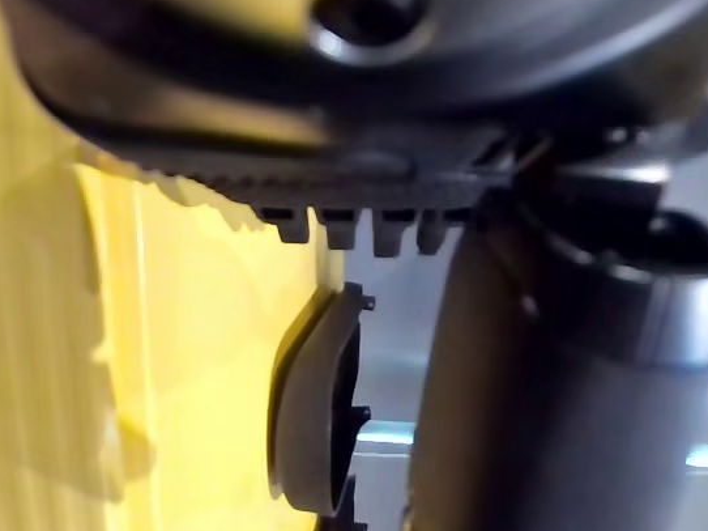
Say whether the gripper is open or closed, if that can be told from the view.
It can't be told for sure, because no clear pair of gripper fingers can be made out.

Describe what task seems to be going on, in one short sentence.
The task isn't clear, but the camera is close to dark parts beside a yellow surface.

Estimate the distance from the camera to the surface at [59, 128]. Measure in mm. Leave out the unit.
93

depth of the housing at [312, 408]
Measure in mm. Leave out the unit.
259

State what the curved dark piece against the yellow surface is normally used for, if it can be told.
Its use can't be told from this view, though it looks like a molded part with small tabs.

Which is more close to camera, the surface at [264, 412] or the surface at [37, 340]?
surface at [37, 340]

